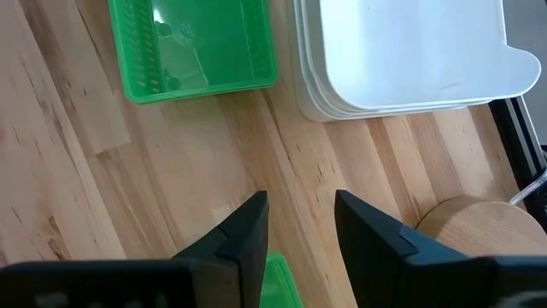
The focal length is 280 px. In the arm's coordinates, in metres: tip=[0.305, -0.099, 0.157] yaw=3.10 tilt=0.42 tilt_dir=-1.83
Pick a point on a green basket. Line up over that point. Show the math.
Green basket: pixel (194, 44)
Where the gripper would land: (272, 182)
Gap right in the picture: about -0.077 m
Gap up in the picture: about 0.132 m
Picture right, in the arm's axes = (cos(yaw), sin(yaw)) = (cos(3.10), sin(3.10)) = (-0.999, 0.042)
Picture up, in the arm's axes = (-sin(yaw), cos(yaw)) = (-0.042, -0.999)
Move = gap right * picture right + gap up * picture up = -0.077 * (-0.999, 0.042) + 0.132 * (-0.042, -0.999) = (0.071, -0.135) m
Goal = tip + move = (0.305, -0.099) + (0.071, -0.135) = (0.376, -0.234) m
Length of the move = sqrt(0.071^2 + (-0.135)^2) = 0.153 m
Lined up to begin with (within 0.02 m)? 0.153 >= 0.02, so no
